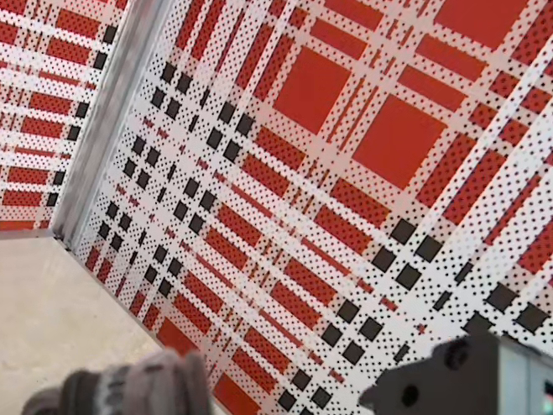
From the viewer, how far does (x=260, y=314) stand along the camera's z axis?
734 millimetres

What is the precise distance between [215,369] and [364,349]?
204 millimetres

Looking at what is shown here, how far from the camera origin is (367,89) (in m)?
0.68

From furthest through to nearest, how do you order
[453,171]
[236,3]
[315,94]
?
[236,3] > [315,94] > [453,171]

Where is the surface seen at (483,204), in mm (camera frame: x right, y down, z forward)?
(191, 4, 626)

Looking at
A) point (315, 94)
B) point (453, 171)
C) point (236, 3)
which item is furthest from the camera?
point (236, 3)

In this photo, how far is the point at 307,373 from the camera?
0.70m

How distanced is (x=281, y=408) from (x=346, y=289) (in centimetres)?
16.7

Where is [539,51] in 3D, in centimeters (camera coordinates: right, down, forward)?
(22.3, -12.2, 60.9)

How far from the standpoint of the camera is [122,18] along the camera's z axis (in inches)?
30.88

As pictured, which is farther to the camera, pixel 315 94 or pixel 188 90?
pixel 188 90

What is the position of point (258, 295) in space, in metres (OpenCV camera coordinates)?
(-0.025, 0.106, 0.733)

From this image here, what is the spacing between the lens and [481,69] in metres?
0.63

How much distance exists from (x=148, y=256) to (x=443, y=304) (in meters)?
0.39

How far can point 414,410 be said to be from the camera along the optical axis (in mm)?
163

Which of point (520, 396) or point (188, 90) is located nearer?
point (520, 396)

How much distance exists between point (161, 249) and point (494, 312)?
1.365 feet

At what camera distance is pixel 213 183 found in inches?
30.13

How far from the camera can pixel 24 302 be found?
0.62 m

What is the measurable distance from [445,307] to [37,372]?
0.43 metres

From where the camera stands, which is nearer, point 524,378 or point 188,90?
point 524,378

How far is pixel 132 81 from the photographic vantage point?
2.652 ft

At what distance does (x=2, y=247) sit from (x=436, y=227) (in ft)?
1.70
